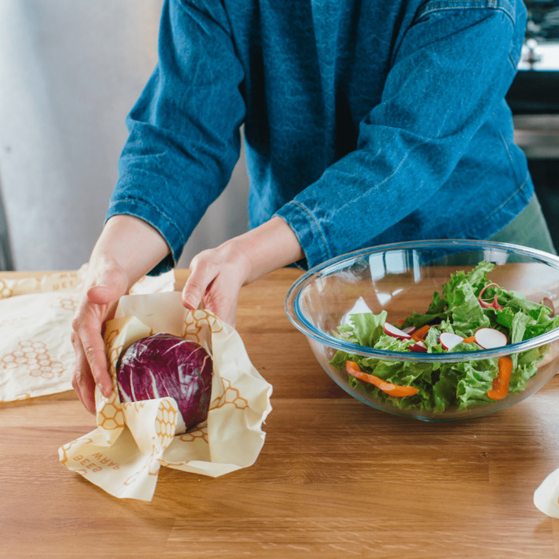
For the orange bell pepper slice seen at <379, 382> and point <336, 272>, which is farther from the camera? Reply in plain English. That would be point <336, 272>.
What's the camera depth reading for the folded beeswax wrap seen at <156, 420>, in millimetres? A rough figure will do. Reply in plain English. Looks like 1049 millimeters.
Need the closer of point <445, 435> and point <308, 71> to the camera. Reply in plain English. Looks like point <445, 435>.
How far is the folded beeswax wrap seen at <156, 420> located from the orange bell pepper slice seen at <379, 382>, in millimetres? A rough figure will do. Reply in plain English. It comes to 273 millimeters.
